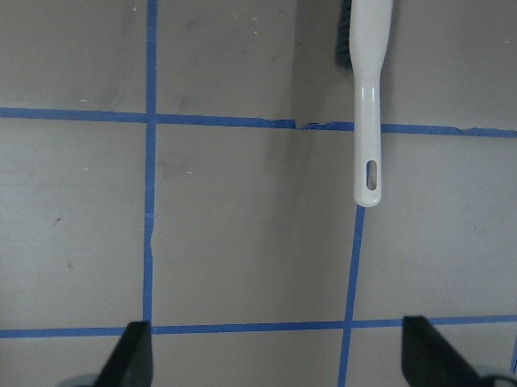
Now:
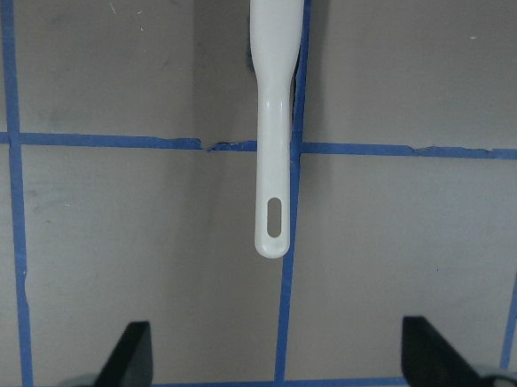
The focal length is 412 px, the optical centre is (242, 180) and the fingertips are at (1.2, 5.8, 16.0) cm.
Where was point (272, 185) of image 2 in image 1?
[369, 151]
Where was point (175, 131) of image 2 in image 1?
[276, 114]
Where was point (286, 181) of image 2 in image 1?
[379, 148]
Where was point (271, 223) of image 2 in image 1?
[369, 179]
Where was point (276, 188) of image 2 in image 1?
[372, 153]
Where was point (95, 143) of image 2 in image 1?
[213, 122]
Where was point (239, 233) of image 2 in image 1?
[323, 196]
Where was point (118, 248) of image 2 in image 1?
[226, 209]
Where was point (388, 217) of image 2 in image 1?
[438, 184]
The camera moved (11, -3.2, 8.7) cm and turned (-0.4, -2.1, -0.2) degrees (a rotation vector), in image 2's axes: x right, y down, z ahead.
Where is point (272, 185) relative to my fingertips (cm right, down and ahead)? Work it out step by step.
Same point in image 1: (369, 151)
Lens distortion: small
Without the rotation = (369, 151) rotated by (0.4, 2.1, 0.2) degrees = (386, 148)
Parallax in x = 386 - 272 = 114 px
Pixels from centre = 386 - 242 = 144 px
Depth = (focal length × move right - pixels from centre × move ahead) / parallax = (412 × 11 - 144 × 8.7) / 114 = (4532 - 1252.8) / 114 = 3279.2 / 114 = 28.8 cm
Right of the camera = (x - centre x) × depth / focal length = (272 - 242) × 28.8 / 412 = 2.1 cm
Down from the camera = (y - centre y) × depth / focal length = (185 - 180) × 28.8 / 412 = 0.3 cm
Offset = (right, down, depth) - fingertips = (2.1, 0.3, 28.8) - (1.2, 5.8, 16.0) = (0.9, -5.5, 12.8) cm
If I closed now, would that point be between the fingertips? no
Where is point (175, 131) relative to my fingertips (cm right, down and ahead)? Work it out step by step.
Same point in image 1: (276, 114)
Lens distortion: small
Without the rotation = (276, 114) rotated by (0.4, 2.1, 0.2) degrees = (292, 111)
Parallax in x = 292 - 175 = 117 px
Pixels from centre = 292 - 242 = 50 px
Depth = (focal length × move right - pixels from centre × move ahead) / parallax = (412 × 11 - 50 × 8.7) / 117 = (4532 - 435) / 117 = 4097 / 117 = 35.0 cm
Right of the camera = (x - centre x) × depth / focal length = (175 - 242) × 35.0 / 412 = -5.7 cm
Down from the camera = (y - centre y) × depth / focal length = (131 - 180) × 35.0 / 412 = -4.2 cm
Offset = (right, down, depth) - fingertips = (-5.7, -4.2, 35.0) - (1.2, 5.8, 16.0) = (-6.9, -10.0, 19.0) cm
If I closed now, would that point be between the fingertips? no
